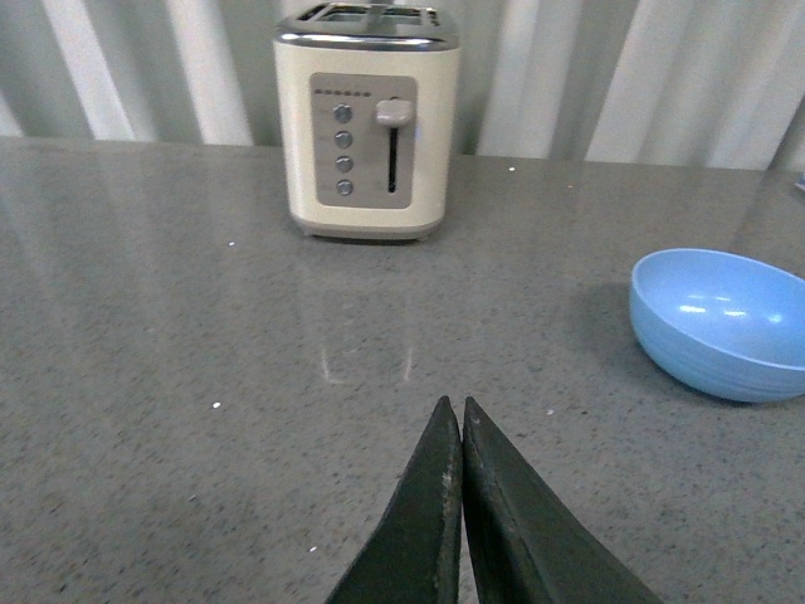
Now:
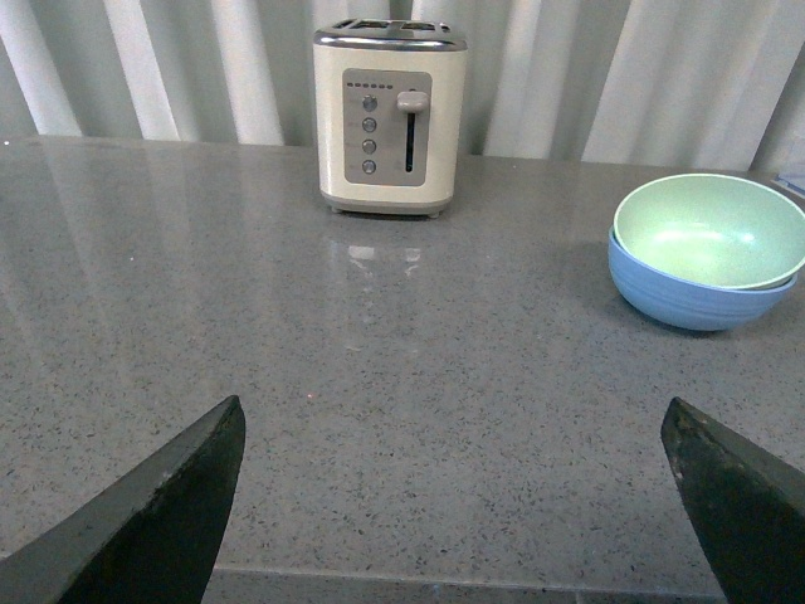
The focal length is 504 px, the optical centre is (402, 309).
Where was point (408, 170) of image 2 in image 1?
[390, 191]
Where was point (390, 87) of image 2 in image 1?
[367, 95]
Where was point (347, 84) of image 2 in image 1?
[316, 92]
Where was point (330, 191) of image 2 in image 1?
[301, 214]
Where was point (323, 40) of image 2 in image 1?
[286, 37]
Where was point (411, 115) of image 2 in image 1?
[394, 129]
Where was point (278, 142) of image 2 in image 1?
[246, 142]
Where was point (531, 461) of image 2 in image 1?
out of view
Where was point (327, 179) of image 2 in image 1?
[297, 201]
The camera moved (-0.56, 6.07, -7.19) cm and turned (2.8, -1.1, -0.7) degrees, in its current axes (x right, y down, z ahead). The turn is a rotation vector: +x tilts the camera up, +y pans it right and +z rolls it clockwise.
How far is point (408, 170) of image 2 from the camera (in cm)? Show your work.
In image 1: (390, 191)
Lens distortion: small
With the camera's turn undone = (390, 191) rotated by (-2.8, 1.1, 0.7) degrees = (401, 217)
Disparity in y = 217 - 170 = 47 px
Pixels from centre = 217 - 309 = -92 px
Depth = (focal length · move down - pixels from centre · move ahead) / disparity = (504 · 6.07 - (-92) · (-7.19)) / 47 = (3059.28 - 661.48) / 47 = 2397.8 / 47 = 51.0 cm
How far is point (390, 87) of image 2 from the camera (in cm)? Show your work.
In image 1: (367, 95)
Lens distortion: small
With the camera's turn undone = (367, 95) rotated by (-2.8, 1.1, 0.7) degrees = (380, 123)
Disparity in y = 123 - 87 = 36 px
Pixels from centre = 123 - 309 = -186 px
Depth = (focal length · move down - pixels from centre · move ahead) / disparity = (504 · 6.07 - (-186) · (-7.19)) / 36 = (3059.28 - 1337.34) / 36 = 1721.94 / 36 = 47.8 cm
